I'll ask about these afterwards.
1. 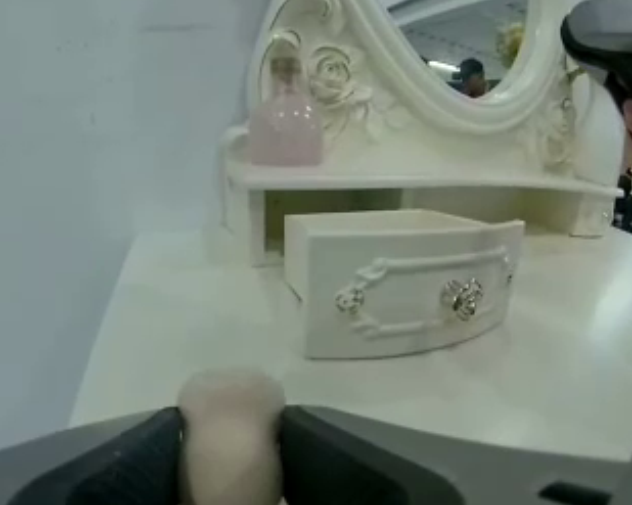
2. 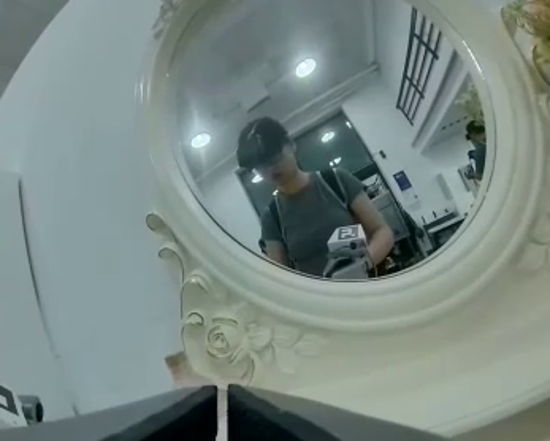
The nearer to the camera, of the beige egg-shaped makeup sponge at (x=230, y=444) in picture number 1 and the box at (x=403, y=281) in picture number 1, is the beige egg-shaped makeup sponge.
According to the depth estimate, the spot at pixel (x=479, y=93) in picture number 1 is 48 cm from the camera.
